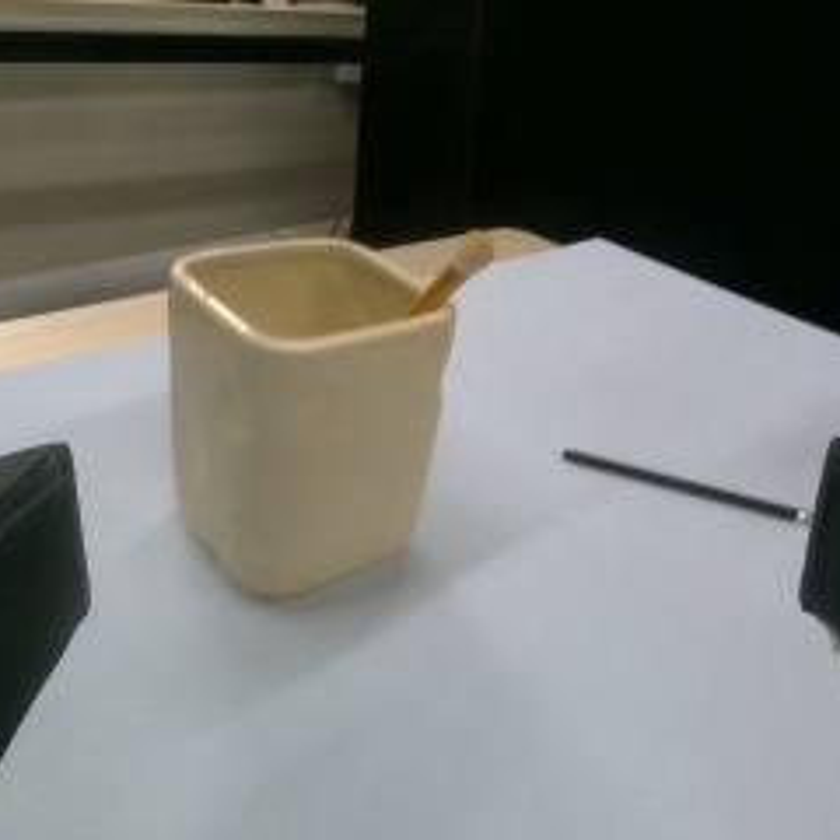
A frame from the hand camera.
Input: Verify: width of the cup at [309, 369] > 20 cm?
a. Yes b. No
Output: b. No
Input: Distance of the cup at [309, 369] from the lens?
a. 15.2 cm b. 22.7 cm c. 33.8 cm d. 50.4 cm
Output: b. 22.7 cm
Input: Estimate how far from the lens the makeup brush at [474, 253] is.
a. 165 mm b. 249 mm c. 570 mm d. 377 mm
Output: b. 249 mm
